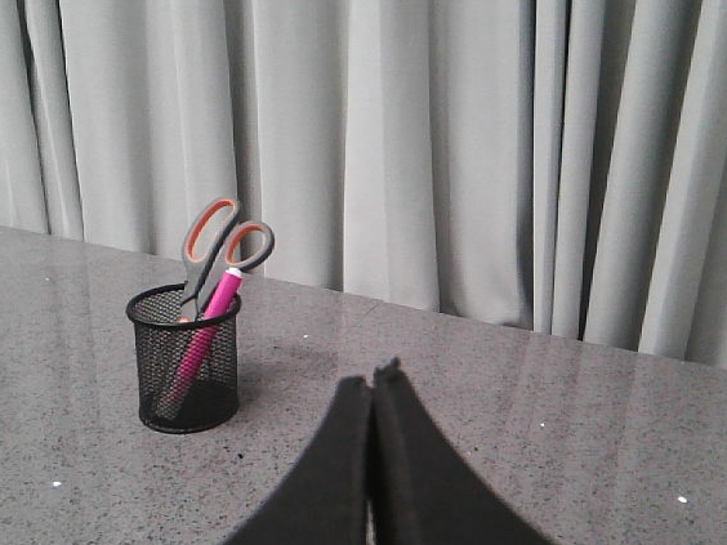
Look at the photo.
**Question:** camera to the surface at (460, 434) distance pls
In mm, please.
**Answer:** 526 millimeters

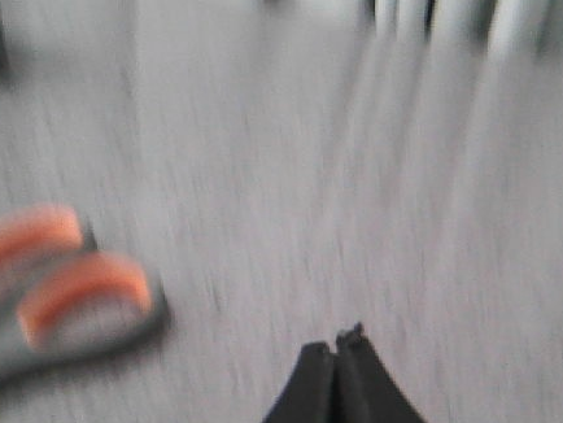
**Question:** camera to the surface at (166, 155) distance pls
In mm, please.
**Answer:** 350 millimeters

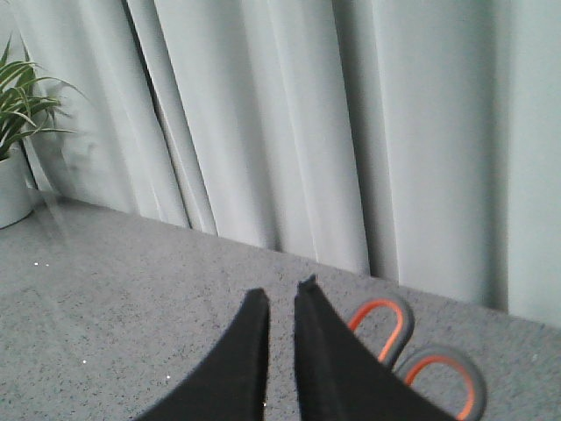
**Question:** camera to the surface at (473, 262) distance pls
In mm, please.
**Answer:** 449 millimeters

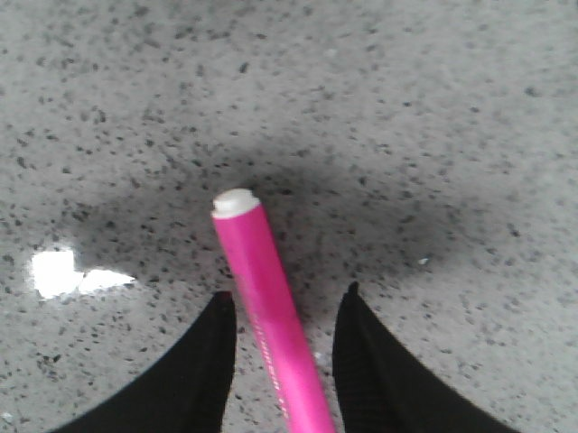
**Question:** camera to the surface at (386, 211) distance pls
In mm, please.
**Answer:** 155 millimeters

